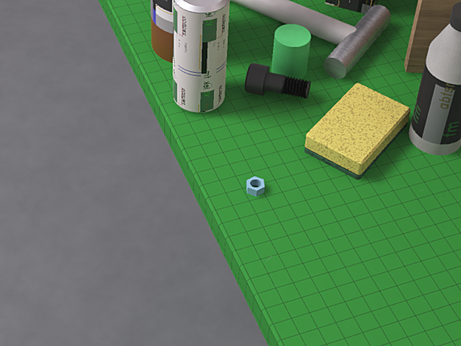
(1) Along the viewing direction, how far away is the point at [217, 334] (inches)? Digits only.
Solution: 67.0
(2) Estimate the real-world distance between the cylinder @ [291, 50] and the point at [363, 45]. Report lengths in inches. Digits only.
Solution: 3.6
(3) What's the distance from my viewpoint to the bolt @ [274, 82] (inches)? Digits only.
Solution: 40.1
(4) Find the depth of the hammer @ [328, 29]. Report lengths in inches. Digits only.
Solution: 42.7
